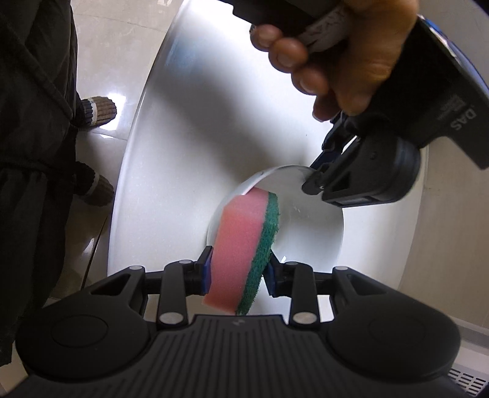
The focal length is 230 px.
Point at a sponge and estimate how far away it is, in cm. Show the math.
Position in the image: (248, 226)
Edge pixels: (214, 242), (269, 258)
Span in pixels = √((269 − 214)² + (258 − 242)²) = 57 px
Real span ≈ 2.9 cm
Depth = focal length × real span / span in pixels = 230 × 2.9 / 57 = 11.7 cm
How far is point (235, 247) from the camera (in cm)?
11.3
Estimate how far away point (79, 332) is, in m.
0.041
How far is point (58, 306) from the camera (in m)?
0.048
